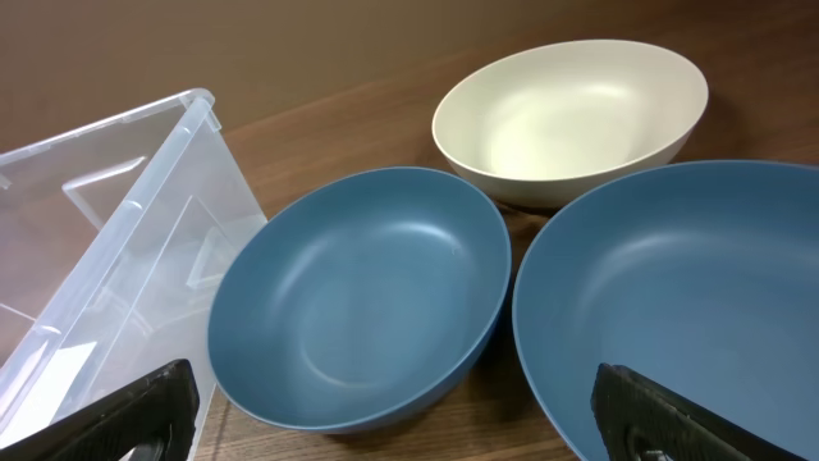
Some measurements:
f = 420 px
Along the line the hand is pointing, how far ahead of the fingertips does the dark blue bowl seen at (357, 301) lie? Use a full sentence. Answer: Along where the gripper points, the separation between its tips and the dark blue bowl seen at (357, 301) is 18.3 cm.
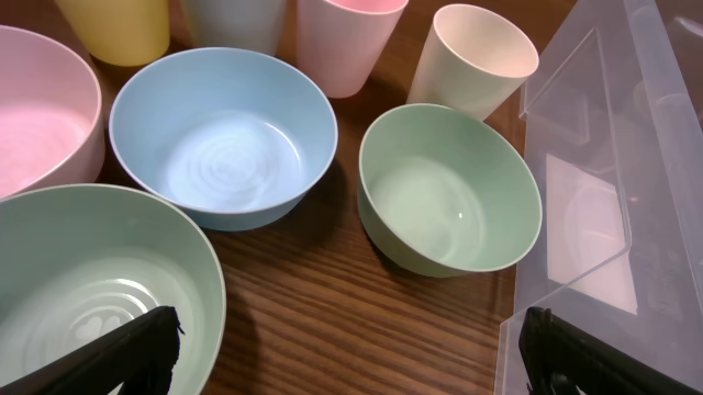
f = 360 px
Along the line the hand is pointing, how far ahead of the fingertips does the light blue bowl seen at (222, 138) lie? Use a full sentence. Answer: Along where the gripper points, the separation between its tips and the light blue bowl seen at (222, 138) is 16.5 cm.
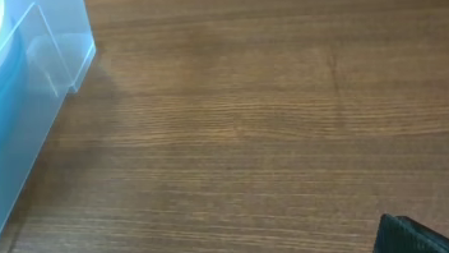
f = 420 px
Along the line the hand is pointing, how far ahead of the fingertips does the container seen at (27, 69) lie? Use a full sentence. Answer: Along where the gripper points, the separation between its tips and the container seen at (27, 69) is 19.3 cm.
